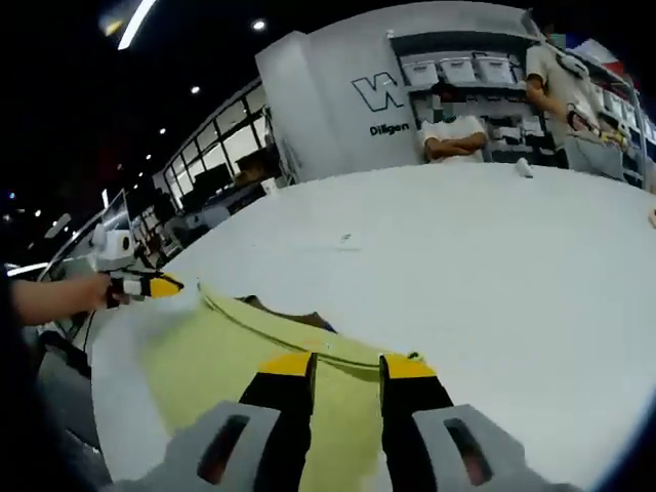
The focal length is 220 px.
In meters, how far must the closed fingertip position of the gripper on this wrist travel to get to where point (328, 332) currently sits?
0.085

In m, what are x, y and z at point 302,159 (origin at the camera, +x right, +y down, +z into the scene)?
(-0.462, -1.193, 2.463)

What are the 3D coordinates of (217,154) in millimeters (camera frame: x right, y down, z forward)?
(-2604, -2167, 3708)

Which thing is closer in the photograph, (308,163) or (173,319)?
(173,319)

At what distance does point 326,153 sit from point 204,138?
3.376 metres

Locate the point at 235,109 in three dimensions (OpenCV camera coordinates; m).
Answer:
(-1.971, -2.758, 3.024)

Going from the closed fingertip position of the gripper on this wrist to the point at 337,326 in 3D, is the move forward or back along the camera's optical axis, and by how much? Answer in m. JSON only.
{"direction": "forward", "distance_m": 0.095}

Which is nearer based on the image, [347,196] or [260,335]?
[260,335]

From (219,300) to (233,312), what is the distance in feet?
0.171

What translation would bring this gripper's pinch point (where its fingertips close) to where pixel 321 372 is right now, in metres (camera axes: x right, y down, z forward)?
(-0.028, 0.048, 0.045)

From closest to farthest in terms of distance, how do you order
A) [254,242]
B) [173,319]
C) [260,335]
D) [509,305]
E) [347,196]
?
1. [509,305]
2. [260,335]
3. [173,319]
4. [254,242]
5. [347,196]

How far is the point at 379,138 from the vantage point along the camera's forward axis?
7.367ft

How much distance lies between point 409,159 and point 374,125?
0.570 m

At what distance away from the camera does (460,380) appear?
5.21 inches

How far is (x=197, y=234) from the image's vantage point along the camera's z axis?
2.404 m

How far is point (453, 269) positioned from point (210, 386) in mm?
321

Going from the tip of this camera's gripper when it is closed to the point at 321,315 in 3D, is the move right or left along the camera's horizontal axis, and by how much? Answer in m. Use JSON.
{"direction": "left", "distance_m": 0.033}

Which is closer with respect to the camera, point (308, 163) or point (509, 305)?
point (509, 305)

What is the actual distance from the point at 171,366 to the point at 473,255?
447 millimetres

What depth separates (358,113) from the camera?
2149mm

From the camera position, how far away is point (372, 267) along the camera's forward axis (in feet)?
0.979

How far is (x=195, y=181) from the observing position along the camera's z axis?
233.4cm

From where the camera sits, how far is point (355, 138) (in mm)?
2350

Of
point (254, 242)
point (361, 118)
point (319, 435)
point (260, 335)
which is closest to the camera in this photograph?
point (319, 435)

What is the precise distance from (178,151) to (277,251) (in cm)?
605.7

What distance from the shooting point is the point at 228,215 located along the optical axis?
2.115 m

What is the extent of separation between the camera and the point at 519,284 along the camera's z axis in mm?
186
